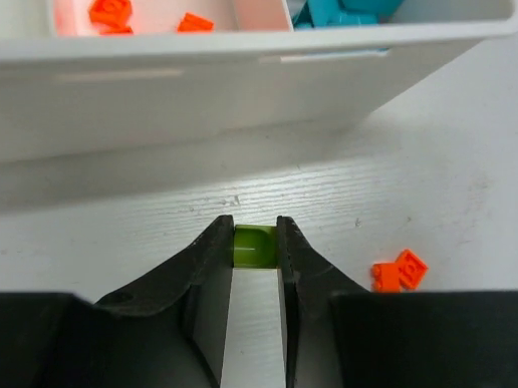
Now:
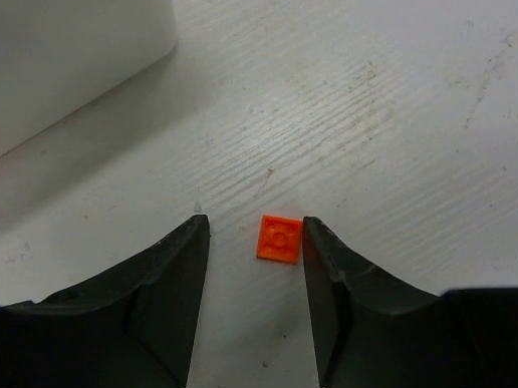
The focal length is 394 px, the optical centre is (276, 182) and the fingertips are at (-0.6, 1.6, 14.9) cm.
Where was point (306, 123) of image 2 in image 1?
[439, 198]
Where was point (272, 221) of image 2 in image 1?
[409, 255]
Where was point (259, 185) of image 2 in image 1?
[400, 225]
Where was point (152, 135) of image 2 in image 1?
[341, 161]
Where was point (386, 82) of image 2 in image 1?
[491, 194]
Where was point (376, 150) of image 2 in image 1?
[475, 235]
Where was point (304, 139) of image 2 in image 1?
[435, 208]
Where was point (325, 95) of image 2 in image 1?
[454, 185]
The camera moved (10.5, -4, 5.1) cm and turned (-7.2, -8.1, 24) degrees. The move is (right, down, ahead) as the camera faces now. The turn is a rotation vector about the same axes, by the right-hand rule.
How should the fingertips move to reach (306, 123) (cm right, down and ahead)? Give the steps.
In image 1: (439, 198)
Lens distortion: small
With the camera's turn undone = (439, 198) rotated by (7.2, 8.1, -24) degrees = (491, 63)
Parallax in x = 491 - 306 = 185 px
Pixels from centre = 491 - 276 = 215 px
Depth = (focal length · move right - pixels from centre · move ahead) / parallax = (394 · 10.5 - 215 · 5.1) / 185 = (4137 - 1096.5) / 185 = 3040.5 / 185 = 16.4 cm
Right of the camera = (x - centre x) · depth / focal length = (306 - 276) · 16.4 / 394 = 1.2 cm
Down from the camera = (y - centre y) · depth / focal length = (123 - 182) · 16.4 / 394 = -2.5 cm
From the fingertips = (right, down, depth) - fingertips = (1.2, -2.5, 16.4) - (-0.6, 1.6, 14.9) = (1.8, -4.1, 1.5) cm
Between the fingers? no
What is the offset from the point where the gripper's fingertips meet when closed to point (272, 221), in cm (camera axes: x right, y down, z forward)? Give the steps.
In image 1: (409, 255)
Lens distortion: small
With the camera's turn undone = (409, 255) rotated by (7.2, 8.1, -24) degrees = (481, 134)
Parallax in x = 481 - 272 = 209 px
Pixels from centre = 481 - 276 = 205 px
Depth = (focal length · move right - pixels from centre · move ahead) / parallax = (394 · 10.5 - 205 · 5.1) / 209 = (4137 - 1045.5) / 209 = 3091.5 / 209 = 14.8 cm
Right of the camera = (x - centre x) · depth / focal length = (272 - 276) · 14.8 / 394 = -0.2 cm
Down from the camera = (y - centre y) · depth / focal length = (221 - 182) · 14.8 / 394 = 1.5 cm
From the fingertips = (right, down, depth) - fingertips = (-0.2, 1.5, 14.8) - (-0.6, 1.6, 14.9) = (0.4, -0.1, -0.1) cm
Between the fingers? yes
